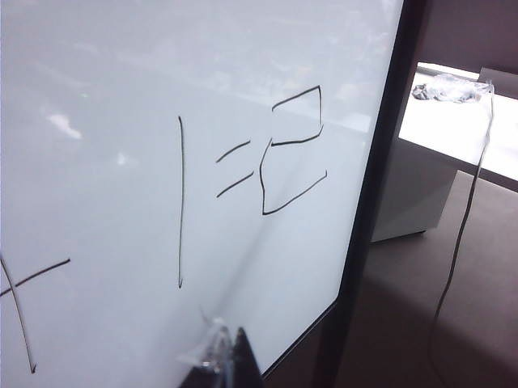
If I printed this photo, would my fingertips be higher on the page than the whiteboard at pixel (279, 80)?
no
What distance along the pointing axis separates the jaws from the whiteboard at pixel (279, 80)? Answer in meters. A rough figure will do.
0.20
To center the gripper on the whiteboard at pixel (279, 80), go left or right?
right
